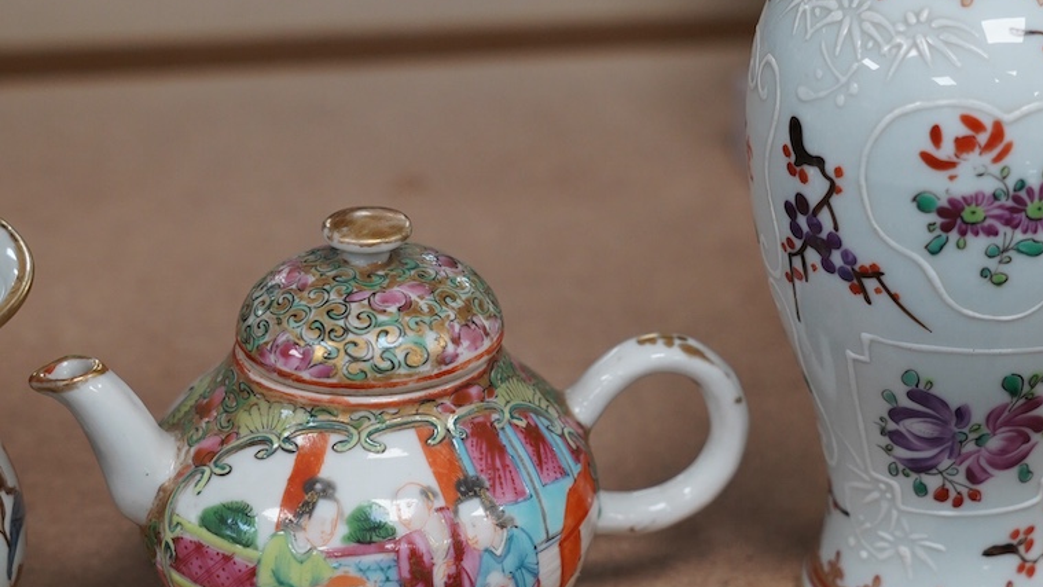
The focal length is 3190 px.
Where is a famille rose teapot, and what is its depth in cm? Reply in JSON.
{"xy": [382, 468], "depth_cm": 66.5}
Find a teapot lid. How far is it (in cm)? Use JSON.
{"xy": [367, 316], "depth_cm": 66.9}
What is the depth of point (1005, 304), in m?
0.664
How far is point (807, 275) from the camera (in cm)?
68.1
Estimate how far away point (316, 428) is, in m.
0.667
